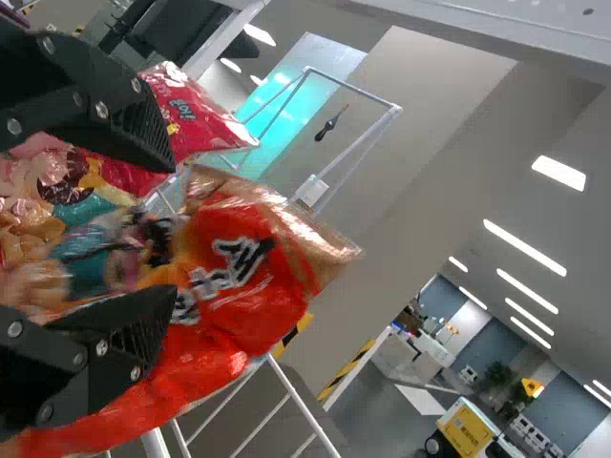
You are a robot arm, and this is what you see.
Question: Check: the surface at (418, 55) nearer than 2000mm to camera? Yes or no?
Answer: yes

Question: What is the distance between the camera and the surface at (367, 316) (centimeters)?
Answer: Roughly 176.7cm from the viewpoint.

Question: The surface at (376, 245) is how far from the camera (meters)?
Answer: Roughly 1.480m.

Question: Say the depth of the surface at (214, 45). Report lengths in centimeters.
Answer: Roughly 42.2cm.

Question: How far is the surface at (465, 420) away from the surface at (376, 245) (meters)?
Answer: Around 3.255m, point to point.

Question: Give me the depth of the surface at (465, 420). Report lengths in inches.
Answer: Maybe 148.8in.

